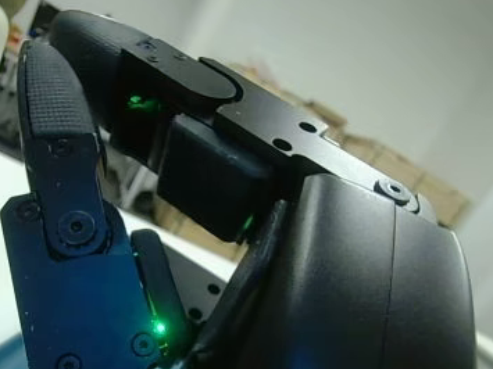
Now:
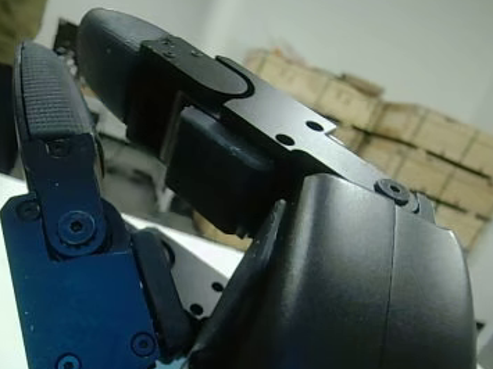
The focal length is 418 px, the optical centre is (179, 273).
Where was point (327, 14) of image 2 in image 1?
[303, 41]
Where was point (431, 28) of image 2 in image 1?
[395, 70]
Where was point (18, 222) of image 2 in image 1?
on the gripper
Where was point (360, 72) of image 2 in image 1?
[327, 102]
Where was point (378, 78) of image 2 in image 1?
[343, 109]
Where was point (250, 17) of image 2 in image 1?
[232, 31]
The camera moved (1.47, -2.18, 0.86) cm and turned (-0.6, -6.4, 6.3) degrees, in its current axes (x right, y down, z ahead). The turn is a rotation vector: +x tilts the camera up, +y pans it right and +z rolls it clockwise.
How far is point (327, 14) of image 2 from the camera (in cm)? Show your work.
Same point in image 1: (303, 41)
Lens distortion: small
With the camera's turn undone = (303, 41) rotated by (0.6, 6.4, -6.3) degrees = (328, 11)
Parallax in y = 11 − 14 = -3 px, too small to triangulate
Estimated depth ≈ 299.9 cm
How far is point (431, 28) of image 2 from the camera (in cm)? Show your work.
Same point in image 1: (395, 70)
Lens distortion: small
With the camera's turn undone = (395, 70) rotated by (0.6, 6.4, -6.3) degrees = (433, 24)
Parallax in y = 24 − 28 = -4 px, too small to triangulate
Estimated depth ≈ 302.0 cm
